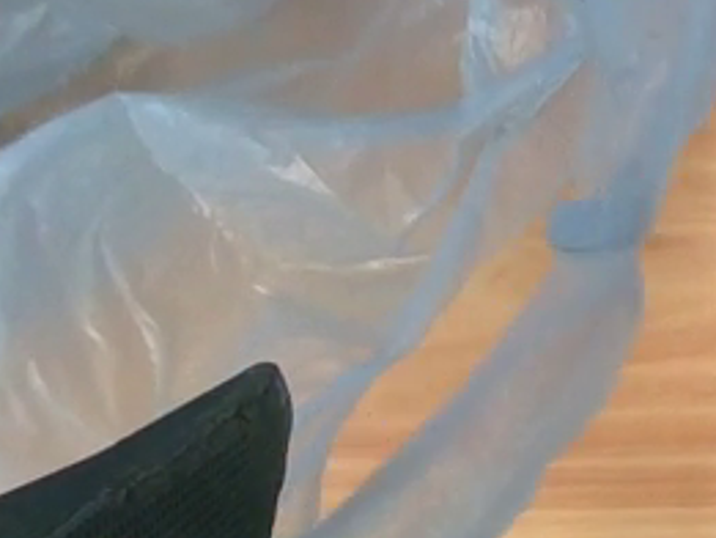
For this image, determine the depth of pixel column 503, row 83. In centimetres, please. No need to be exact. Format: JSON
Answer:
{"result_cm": 30}
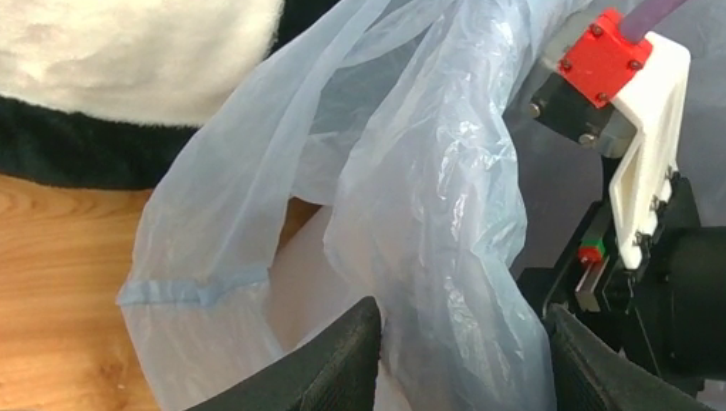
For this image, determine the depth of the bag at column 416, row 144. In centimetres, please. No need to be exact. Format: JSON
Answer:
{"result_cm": 13}
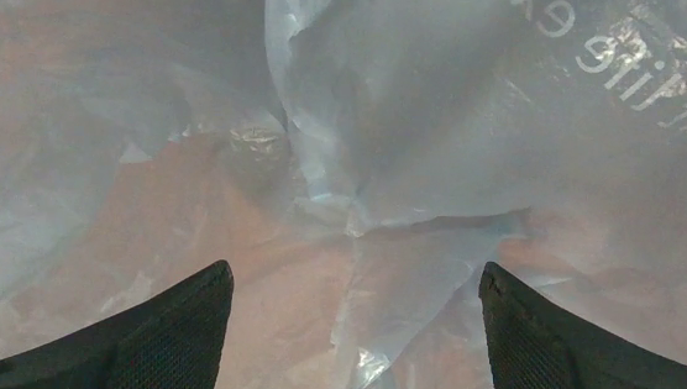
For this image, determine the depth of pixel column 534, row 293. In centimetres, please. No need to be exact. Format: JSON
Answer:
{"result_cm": 11}
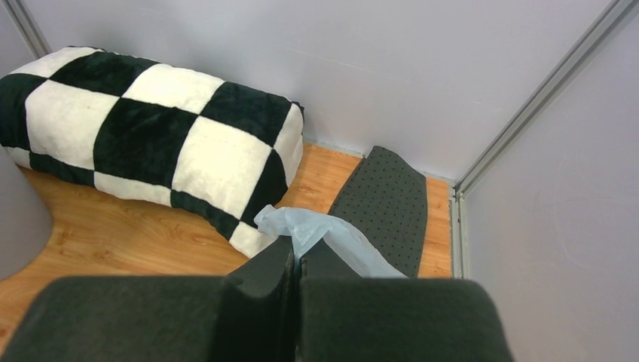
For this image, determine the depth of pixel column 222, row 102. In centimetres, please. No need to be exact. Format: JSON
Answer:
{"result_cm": 63}
